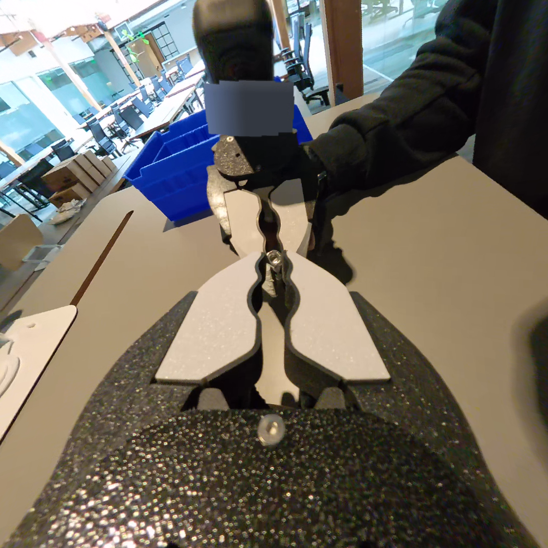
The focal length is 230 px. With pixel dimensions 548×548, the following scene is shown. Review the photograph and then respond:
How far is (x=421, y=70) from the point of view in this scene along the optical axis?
27.6 cm

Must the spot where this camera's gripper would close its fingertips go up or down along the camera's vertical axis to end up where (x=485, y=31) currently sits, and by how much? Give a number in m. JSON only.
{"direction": "up", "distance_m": 0.244}

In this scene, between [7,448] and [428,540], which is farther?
[7,448]

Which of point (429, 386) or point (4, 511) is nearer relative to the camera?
point (429, 386)

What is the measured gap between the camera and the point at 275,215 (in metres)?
0.183

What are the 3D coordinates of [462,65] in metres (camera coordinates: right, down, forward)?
(0.210, -0.232, 0.257)

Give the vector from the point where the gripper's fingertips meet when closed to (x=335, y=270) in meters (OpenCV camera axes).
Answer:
(0.066, 0.006, 0.101)

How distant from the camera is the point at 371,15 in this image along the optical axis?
3.190 meters

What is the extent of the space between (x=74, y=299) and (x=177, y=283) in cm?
20.4

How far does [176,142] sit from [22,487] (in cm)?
55.5

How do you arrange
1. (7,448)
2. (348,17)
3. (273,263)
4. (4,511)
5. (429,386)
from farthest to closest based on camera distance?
(348,17), (7,448), (4,511), (273,263), (429,386)

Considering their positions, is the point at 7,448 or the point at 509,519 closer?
the point at 509,519

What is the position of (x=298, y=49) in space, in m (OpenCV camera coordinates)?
(0.370, -3.318, 3.403)

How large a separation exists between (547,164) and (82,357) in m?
0.524

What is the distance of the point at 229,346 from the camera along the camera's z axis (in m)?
0.073

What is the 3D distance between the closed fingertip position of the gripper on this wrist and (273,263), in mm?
15

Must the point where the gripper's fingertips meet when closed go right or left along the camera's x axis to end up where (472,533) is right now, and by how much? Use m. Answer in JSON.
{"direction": "right", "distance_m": 0.033}

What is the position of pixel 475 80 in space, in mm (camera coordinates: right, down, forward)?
(225, -216, 256)

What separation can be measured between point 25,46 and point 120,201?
7771 millimetres

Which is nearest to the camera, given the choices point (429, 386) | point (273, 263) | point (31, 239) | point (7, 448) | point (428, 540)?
point (428, 540)

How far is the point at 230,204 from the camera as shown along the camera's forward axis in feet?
0.605

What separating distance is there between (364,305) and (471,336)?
139 millimetres

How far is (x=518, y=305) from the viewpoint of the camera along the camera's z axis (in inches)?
6.76

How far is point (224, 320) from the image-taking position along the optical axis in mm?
83

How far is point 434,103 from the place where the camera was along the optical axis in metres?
0.265

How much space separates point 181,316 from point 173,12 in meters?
7.800

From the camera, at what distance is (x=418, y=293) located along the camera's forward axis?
20.1 cm
